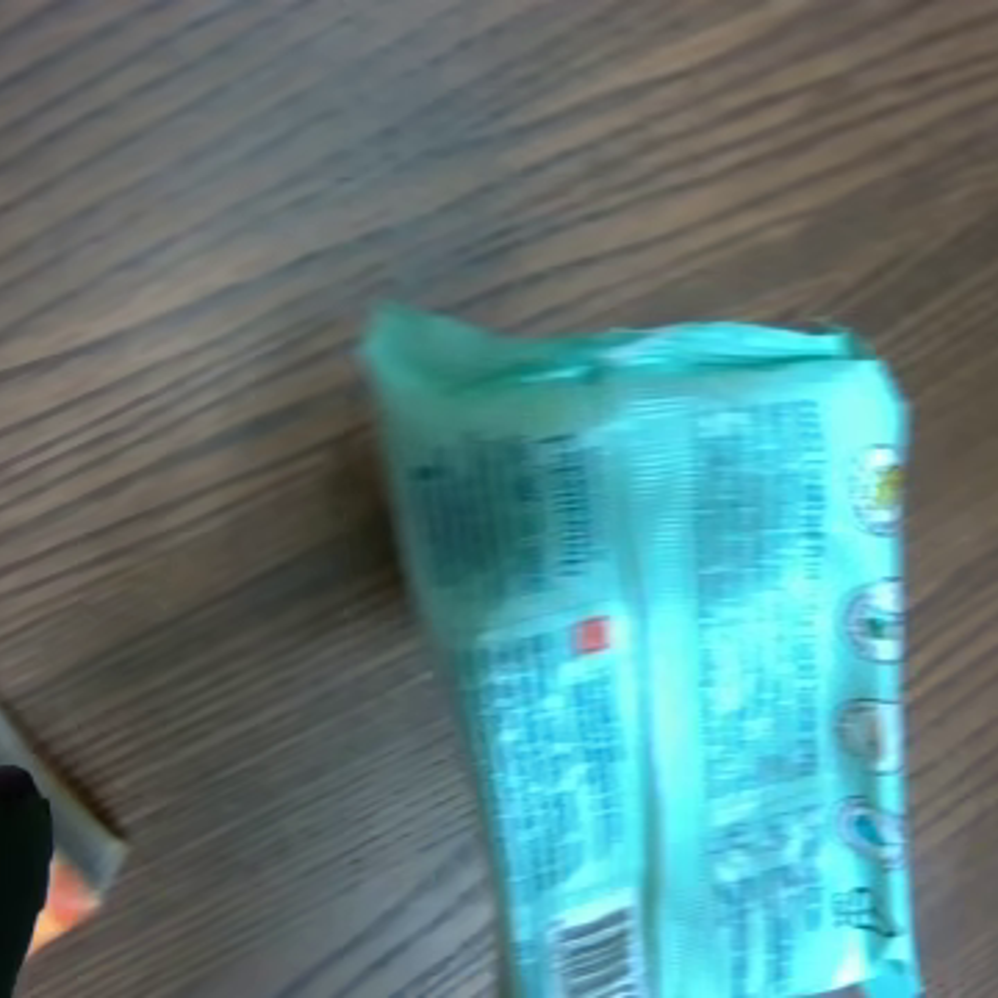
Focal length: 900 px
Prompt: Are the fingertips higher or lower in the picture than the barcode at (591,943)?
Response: Higher.

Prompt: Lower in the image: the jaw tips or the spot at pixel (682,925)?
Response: The spot at pixel (682,925).

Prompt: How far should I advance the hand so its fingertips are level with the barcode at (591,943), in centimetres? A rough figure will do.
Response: 2 cm.

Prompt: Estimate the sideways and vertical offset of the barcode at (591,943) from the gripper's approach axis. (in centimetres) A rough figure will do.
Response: Right: 1 cm, down: 5 cm.

